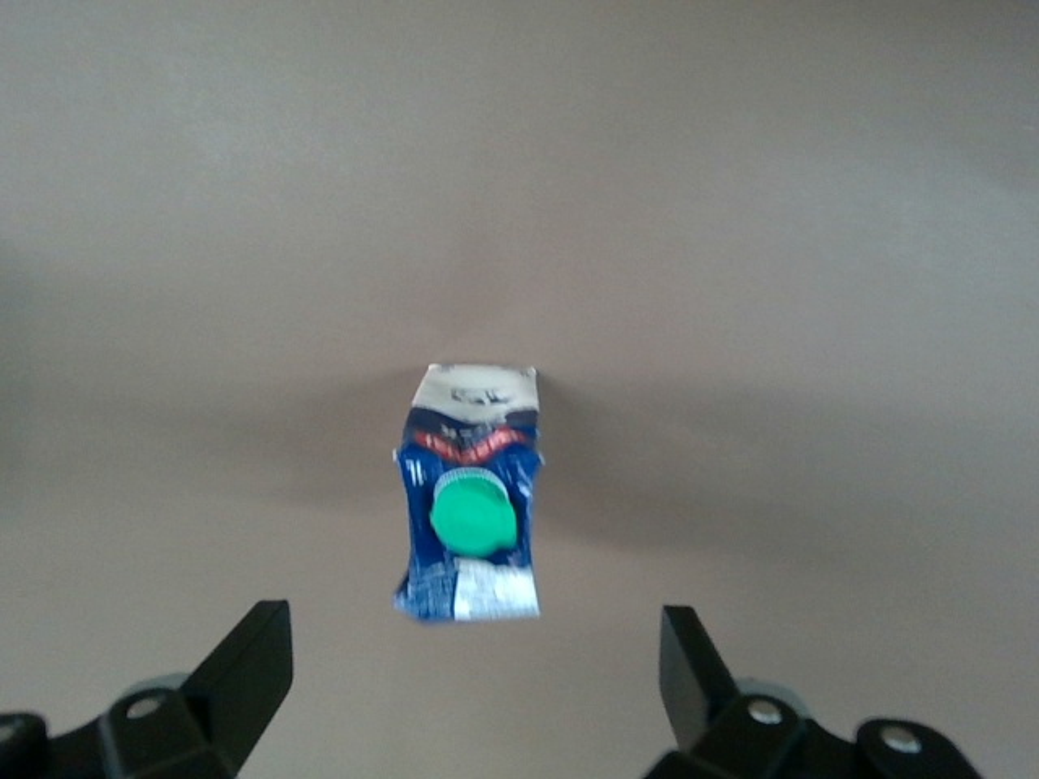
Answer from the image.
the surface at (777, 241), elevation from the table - 0.0 inches.
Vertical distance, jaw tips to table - 11.3 inches.
